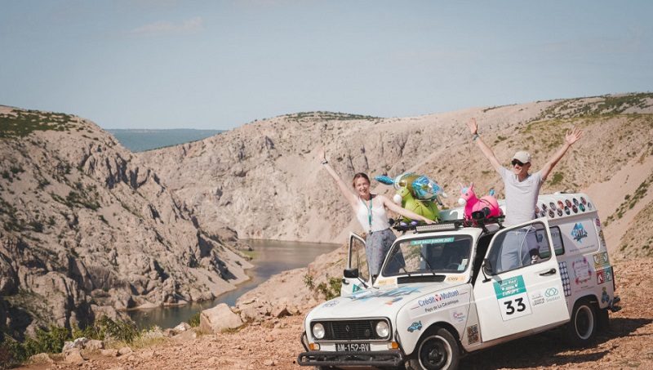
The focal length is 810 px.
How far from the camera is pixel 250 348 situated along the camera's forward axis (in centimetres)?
1416

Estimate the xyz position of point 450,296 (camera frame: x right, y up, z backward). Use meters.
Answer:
(1.56, -1.39, -10.14)

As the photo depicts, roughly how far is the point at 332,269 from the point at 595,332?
34878mm

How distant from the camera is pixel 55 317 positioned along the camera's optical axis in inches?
2511

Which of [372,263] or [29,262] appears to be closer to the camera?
[372,263]

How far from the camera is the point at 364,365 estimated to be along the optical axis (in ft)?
31.7

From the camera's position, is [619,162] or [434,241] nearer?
[434,241]

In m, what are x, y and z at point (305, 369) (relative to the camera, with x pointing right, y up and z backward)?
(-0.31, -2.71, -11.87)

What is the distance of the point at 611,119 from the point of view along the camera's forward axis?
71438 mm

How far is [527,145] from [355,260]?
61755 millimetres

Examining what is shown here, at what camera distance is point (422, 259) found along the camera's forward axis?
11.0m

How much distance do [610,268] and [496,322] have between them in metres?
2.96

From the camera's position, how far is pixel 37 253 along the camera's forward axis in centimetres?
7212

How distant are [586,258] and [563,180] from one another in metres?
53.5

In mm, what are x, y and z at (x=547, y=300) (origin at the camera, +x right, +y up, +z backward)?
(2958, -1542, -10812)

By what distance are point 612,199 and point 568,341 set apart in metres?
44.1

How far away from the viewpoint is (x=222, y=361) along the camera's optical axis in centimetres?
1288

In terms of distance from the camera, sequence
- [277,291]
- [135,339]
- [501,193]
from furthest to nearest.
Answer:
[501,193], [277,291], [135,339]

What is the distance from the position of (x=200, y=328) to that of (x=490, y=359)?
8416 mm

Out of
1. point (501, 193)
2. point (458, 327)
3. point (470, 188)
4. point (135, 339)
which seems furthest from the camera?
point (501, 193)

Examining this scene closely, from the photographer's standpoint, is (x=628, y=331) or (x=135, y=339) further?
(x=135, y=339)

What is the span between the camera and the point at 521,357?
11.4 metres

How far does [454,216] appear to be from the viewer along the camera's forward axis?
12.5 metres
